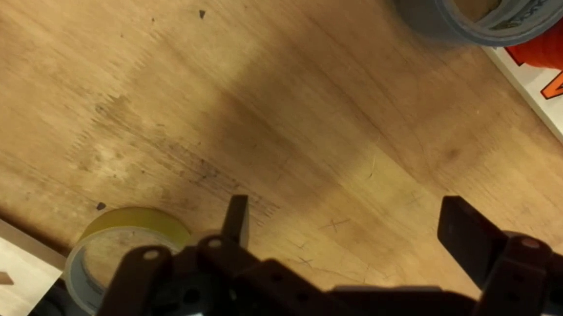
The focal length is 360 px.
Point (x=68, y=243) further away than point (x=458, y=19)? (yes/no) Yes.
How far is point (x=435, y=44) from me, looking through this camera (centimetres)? The depth is 23.4 cm.
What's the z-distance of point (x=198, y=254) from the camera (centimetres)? Depth: 11.1 cm.
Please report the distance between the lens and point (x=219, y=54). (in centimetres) Somewhere near 21.7 cm.
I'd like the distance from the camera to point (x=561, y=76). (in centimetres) About 24.0 cm from the camera.
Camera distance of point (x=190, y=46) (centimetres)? Somewhere near 21.3 cm.
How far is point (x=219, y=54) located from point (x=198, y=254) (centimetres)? It comes to 14.2 cm.
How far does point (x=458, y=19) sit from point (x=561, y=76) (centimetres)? Roughly 11.4 cm.
